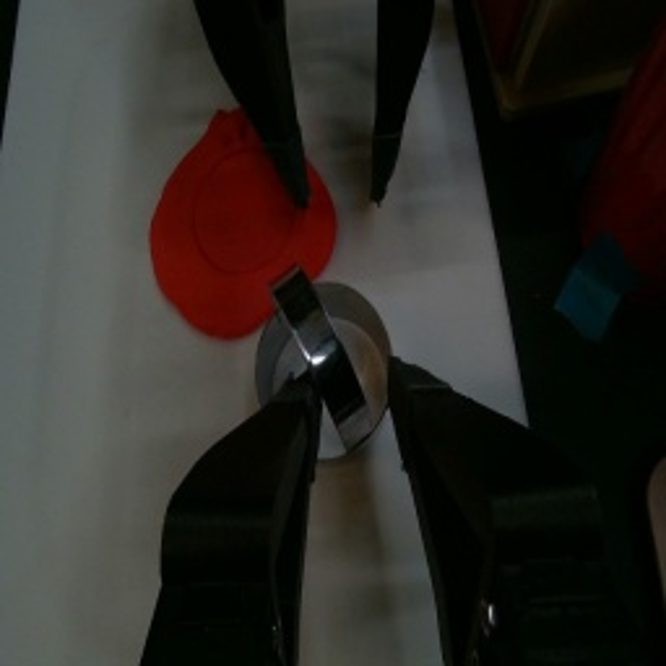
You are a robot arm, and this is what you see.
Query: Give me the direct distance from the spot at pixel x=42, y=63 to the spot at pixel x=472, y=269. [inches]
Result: 10.4in
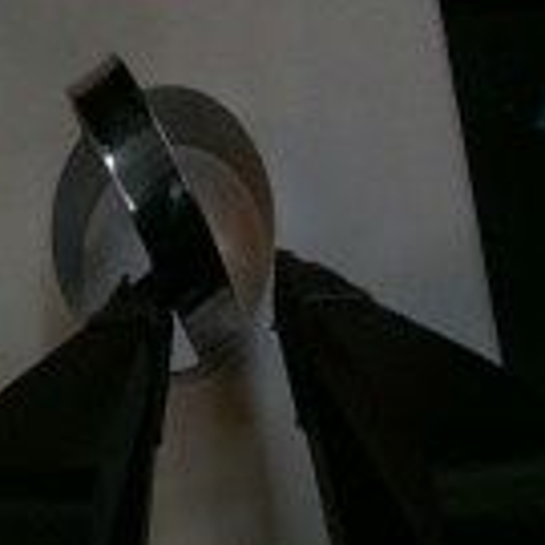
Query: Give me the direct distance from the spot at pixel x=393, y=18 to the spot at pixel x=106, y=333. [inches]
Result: 5.2in
